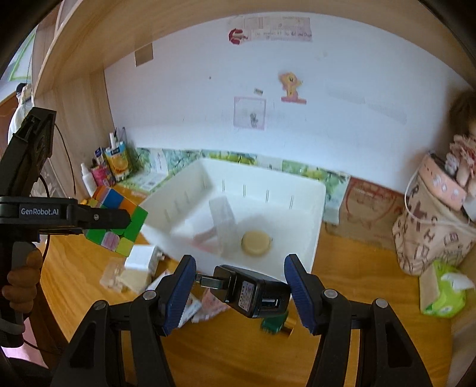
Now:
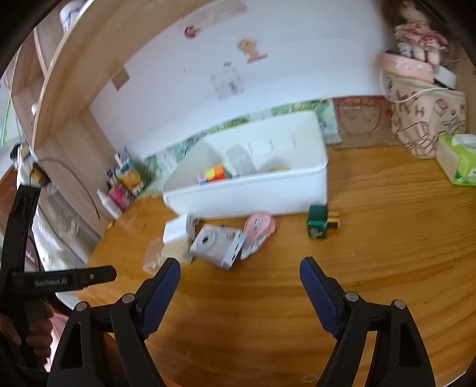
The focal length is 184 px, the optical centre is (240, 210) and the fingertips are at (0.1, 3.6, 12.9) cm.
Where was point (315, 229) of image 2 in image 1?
[267, 329]
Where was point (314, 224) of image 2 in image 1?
[268, 325]
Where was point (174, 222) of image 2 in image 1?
[141, 248]
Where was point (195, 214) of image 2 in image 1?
[162, 249]
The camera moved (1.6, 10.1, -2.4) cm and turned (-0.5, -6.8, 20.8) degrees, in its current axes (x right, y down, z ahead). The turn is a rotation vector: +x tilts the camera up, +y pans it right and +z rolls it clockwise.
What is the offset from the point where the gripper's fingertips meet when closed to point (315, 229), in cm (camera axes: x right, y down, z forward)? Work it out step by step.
Same point in image 1: (267, 329)
Lens distortion: too large to triangulate
Depth by eye ≈ 21.6 cm
Right of the camera ≈ 9.3 cm
Down from the camera ≈ 2.4 cm
Offset = (right, down, depth) - fingertips = (9.3, 2.4, 21.6) - (0.1, 3.6, 12.9) = (9.2, -1.2, 8.7) cm
Would the fingertips close on that exact spot? no
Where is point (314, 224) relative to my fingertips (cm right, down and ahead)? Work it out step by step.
Same point in image 1: (268, 325)
Lens distortion: too large to triangulate
Depth by eye ≈ 21.2 cm
Right of the camera ≈ 9.0 cm
Down from the camera ≈ 1.7 cm
Offset = (right, down, depth) - fingertips = (9.0, 1.7, 21.2) - (0.1, 3.6, 12.9) = (8.9, -1.9, 8.3) cm
Would the fingertips close on that exact spot? no
